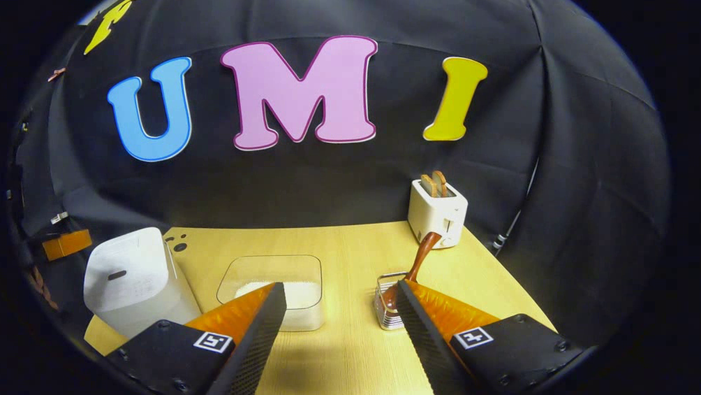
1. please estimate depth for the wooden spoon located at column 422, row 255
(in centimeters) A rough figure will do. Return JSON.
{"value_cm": 39}
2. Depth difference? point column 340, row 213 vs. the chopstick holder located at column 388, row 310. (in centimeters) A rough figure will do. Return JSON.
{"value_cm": 38}
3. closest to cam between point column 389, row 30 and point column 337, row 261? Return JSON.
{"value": "point column 389, row 30"}
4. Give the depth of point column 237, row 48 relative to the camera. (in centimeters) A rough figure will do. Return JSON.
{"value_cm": 35}
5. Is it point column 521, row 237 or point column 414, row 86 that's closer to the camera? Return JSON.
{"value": "point column 414, row 86"}
